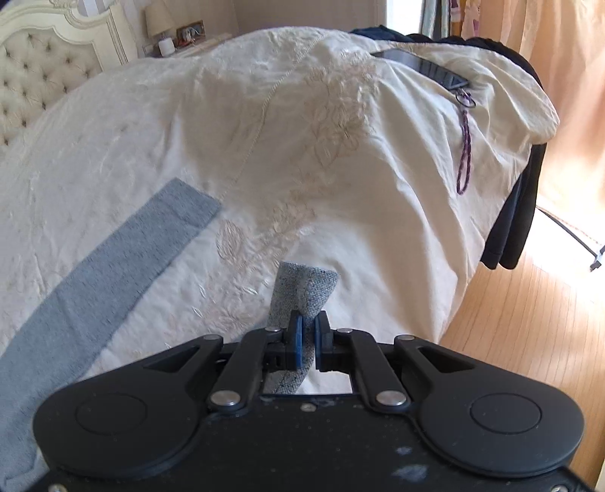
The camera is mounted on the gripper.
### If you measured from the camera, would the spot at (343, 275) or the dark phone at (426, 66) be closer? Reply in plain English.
Between the spot at (343, 275) and the dark phone at (426, 66), the lens is nearest to the spot at (343, 275).

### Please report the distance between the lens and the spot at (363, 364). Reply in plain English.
The spot at (363, 364) sits 7.3 cm from the camera.

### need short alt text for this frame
Robot gripper holding cloth over a bed

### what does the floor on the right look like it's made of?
Light wood or wood-look laminate

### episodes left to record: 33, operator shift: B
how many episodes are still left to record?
There are 33 episodes left to record.

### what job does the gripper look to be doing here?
It seems to be handling or folding a piece of grey fabric on a bed.

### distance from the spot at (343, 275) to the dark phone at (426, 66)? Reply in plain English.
The distance from the spot at (343, 275) to the dark phone at (426, 66) is 37.1 cm.

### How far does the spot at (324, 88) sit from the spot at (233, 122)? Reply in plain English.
Measured in 3D, the distance from the spot at (233, 122) to the spot at (324, 88) is 19.0 cm.

